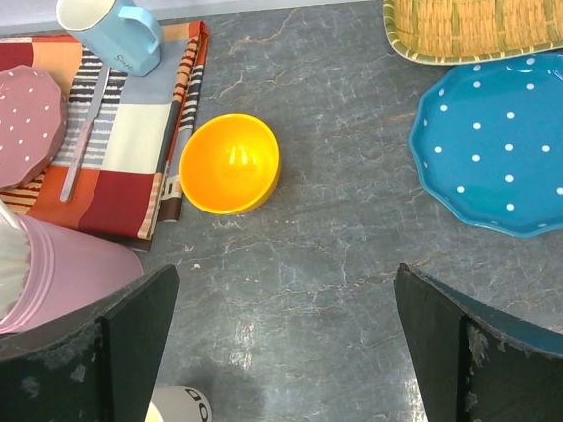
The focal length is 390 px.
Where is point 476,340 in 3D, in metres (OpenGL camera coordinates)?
(0.044, -0.029, -0.085)

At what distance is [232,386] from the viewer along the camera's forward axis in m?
0.40

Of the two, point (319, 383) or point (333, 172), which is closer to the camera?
point (319, 383)

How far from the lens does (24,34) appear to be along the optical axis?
64.9cm

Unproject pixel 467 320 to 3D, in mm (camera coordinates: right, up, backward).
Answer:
(44, -26, -90)

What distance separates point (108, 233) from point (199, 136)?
0.578 ft

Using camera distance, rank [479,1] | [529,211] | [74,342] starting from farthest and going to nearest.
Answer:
[479,1] > [529,211] > [74,342]

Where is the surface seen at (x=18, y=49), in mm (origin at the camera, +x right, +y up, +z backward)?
(-414, 255, -622)

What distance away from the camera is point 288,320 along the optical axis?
0.41 meters

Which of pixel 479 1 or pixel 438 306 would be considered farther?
pixel 479 1

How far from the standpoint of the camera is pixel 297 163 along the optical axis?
17.79 inches

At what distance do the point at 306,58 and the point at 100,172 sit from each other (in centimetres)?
30.7

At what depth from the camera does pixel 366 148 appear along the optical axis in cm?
43.5

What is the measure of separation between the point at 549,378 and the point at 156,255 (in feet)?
1.48

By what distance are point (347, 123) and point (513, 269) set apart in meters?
0.23

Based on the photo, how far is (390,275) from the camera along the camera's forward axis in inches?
15.38

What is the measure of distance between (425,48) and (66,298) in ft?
1.48

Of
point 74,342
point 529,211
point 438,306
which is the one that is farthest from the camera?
point 529,211

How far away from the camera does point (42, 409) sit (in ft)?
0.23

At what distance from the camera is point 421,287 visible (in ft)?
0.40

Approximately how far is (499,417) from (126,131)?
539 millimetres

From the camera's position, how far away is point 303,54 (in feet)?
1.61

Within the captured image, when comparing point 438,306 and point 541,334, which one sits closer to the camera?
point 541,334
